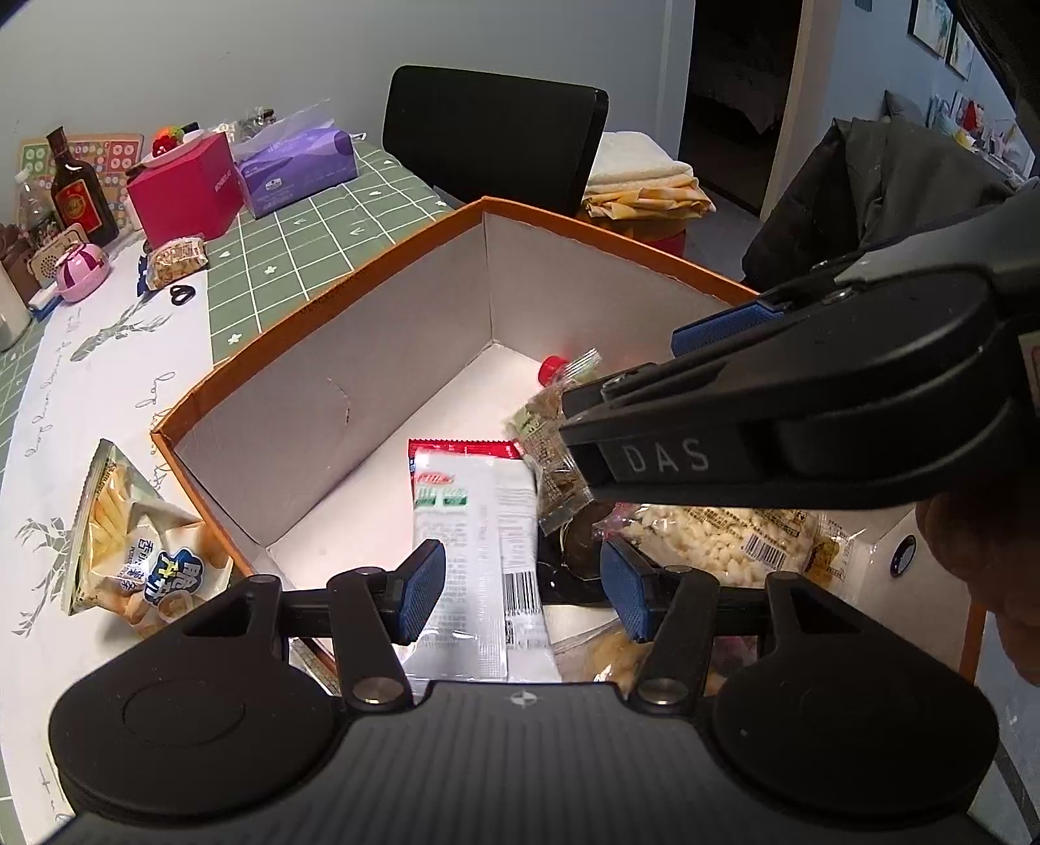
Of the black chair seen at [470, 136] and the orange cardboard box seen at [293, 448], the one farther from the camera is the black chair.
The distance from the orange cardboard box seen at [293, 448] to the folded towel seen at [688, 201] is 80.0 centimetres.
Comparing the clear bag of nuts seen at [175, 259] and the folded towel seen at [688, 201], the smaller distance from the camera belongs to the clear bag of nuts.
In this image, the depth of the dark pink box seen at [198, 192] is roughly 43.4 centimetres.
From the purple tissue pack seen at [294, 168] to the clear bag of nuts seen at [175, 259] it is 18.6 centimetres.
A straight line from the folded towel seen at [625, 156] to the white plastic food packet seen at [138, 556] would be 92.1 centimetres long.
